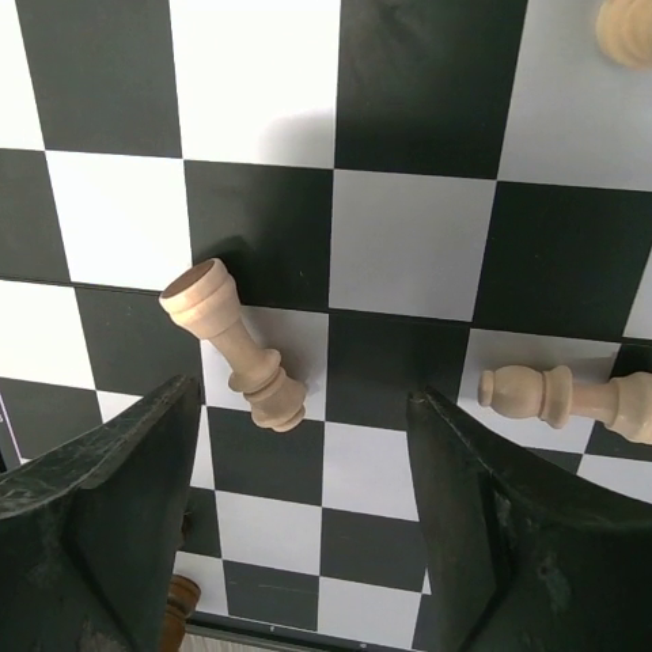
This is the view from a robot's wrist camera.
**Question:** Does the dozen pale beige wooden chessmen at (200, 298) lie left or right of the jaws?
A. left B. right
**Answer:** A

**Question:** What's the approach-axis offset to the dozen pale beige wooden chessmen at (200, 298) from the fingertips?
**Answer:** 12 millimeters

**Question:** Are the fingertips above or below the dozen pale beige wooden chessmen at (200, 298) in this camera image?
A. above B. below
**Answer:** B

